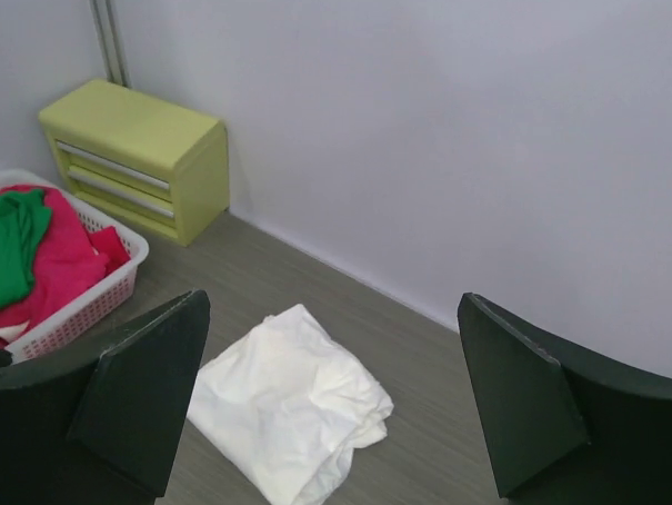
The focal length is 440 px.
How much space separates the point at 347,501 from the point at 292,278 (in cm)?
36.3

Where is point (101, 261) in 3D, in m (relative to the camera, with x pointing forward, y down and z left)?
(0.629, 0.014, 0.340)

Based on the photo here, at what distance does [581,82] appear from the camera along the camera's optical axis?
0.465 meters

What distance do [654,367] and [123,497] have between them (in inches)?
28.97

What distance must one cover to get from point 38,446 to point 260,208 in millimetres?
808

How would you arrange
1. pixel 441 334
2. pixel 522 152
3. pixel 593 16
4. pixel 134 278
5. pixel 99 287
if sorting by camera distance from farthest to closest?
pixel 441 334, pixel 134 278, pixel 99 287, pixel 522 152, pixel 593 16

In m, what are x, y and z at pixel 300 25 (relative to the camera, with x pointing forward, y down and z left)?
(0.592, -0.311, 0.049)

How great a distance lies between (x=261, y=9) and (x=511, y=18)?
340mm

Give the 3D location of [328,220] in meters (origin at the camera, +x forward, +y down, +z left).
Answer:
(0.781, -0.057, 0.014)

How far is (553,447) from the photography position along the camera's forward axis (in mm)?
84

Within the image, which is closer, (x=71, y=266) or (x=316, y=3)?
(x=316, y=3)

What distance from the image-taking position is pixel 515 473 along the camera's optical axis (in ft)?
0.335

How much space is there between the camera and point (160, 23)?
71.8 cm

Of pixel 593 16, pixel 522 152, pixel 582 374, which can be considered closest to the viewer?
pixel 582 374

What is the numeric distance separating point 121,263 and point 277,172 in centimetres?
29.6

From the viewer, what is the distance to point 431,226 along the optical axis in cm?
67.4

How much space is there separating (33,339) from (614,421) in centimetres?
61.7

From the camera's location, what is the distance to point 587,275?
0.589 m

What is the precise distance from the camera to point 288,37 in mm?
611

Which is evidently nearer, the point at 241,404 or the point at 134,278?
the point at 241,404

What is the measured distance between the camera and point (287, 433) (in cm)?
55.3

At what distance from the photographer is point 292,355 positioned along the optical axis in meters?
0.622

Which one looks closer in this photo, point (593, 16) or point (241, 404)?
point (593, 16)
